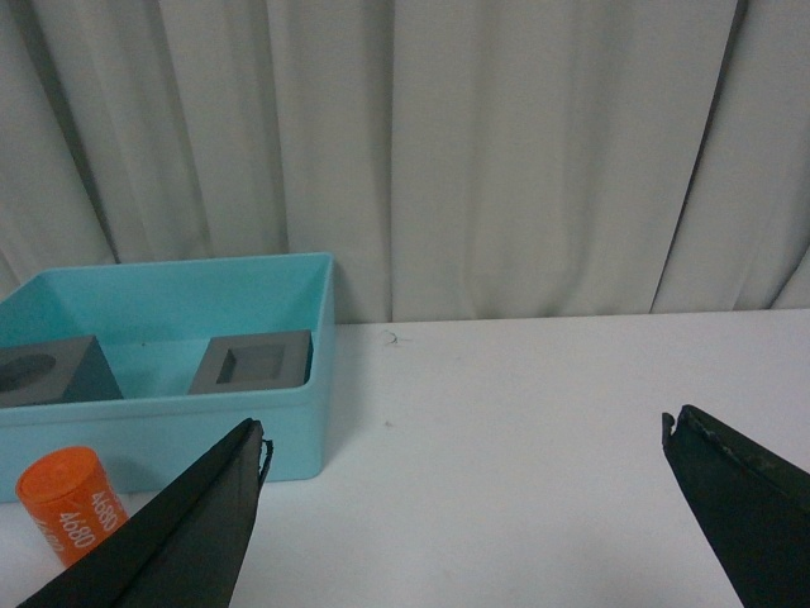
Question: lateral/vertical alignment correction for the orange can
Report lengths in inches.
Answer: Left by 8.6 inches / down by 7.2 inches

Question: How far forward of the tool tip is the orange can, along the tool axis (inches)?
Answer: Roughly 5.3 inches

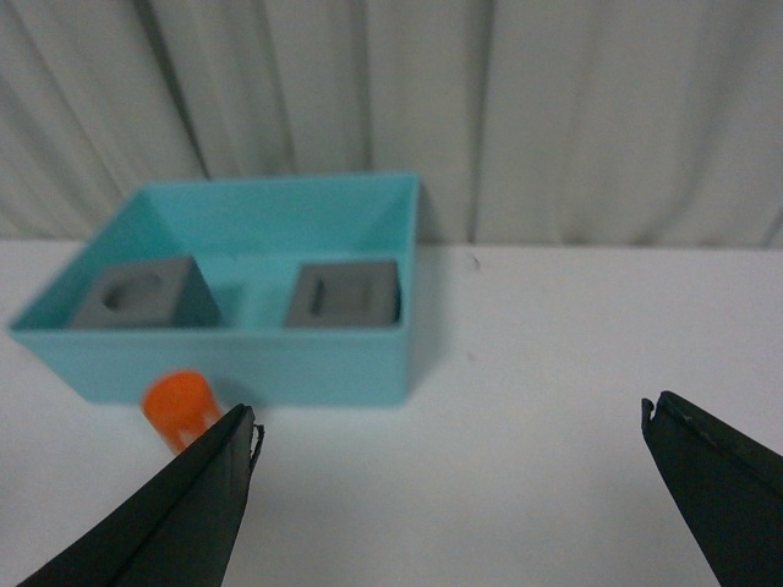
Question: lateral/vertical alignment correction for the orange cylinder
Report lengths in inches.
Answer: Left by 6.0 inches / down by 6.3 inches

Question: How far forward of the tool tip is the orange cylinder, along the tool axis (inches)?
Answer: Roughly 6.8 inches

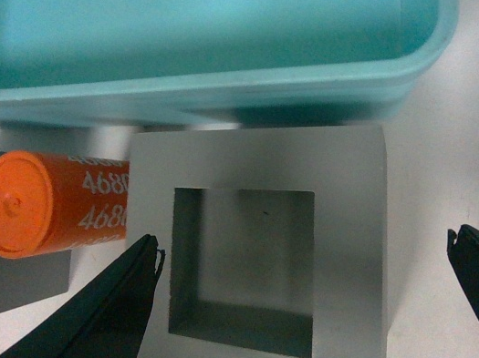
Question: How far forward of the tool tip is the orange can, along the tool axis (inches)?
Answer: Roughly 1.7 inches

